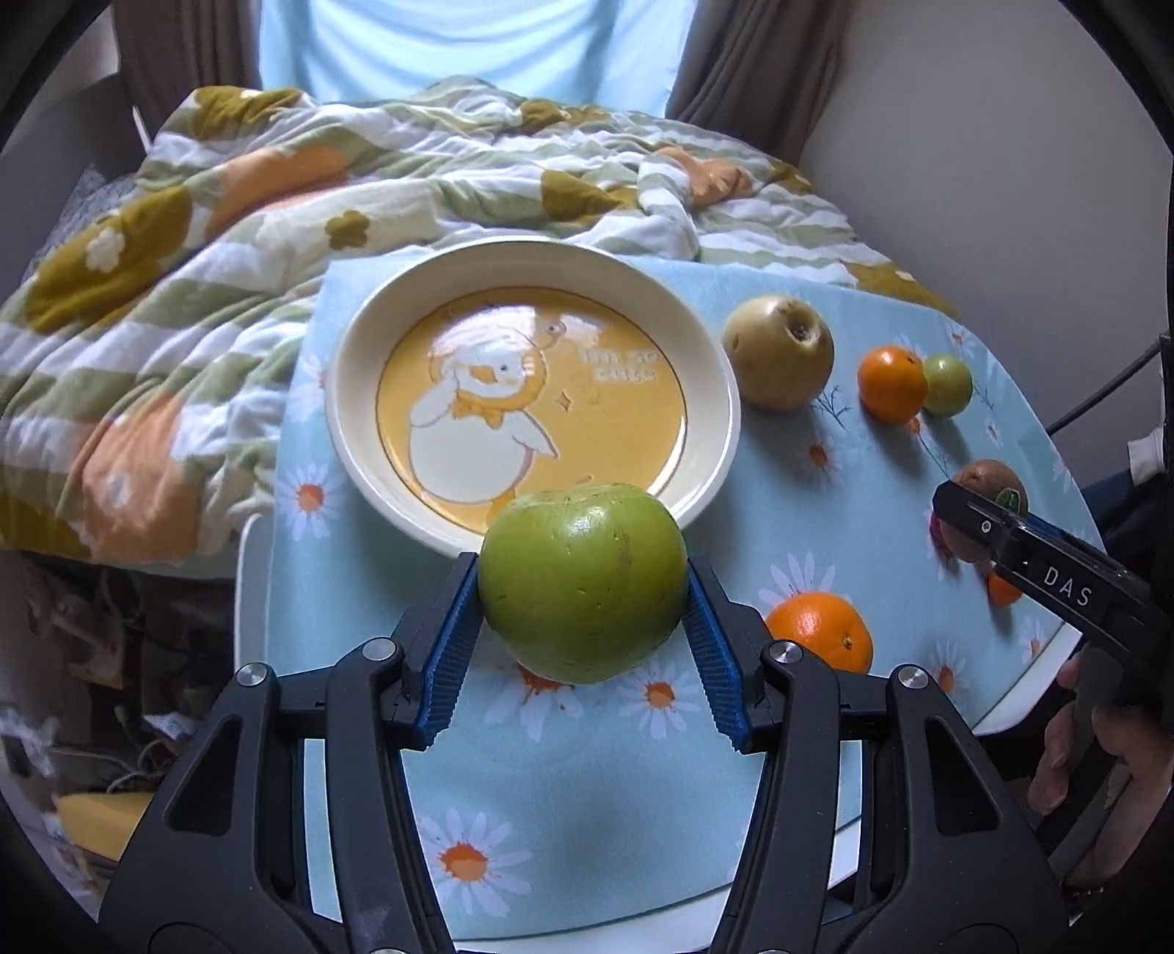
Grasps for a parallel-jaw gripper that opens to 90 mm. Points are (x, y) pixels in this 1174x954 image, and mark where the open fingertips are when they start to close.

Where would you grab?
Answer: [[851, 352], [918, 432]]

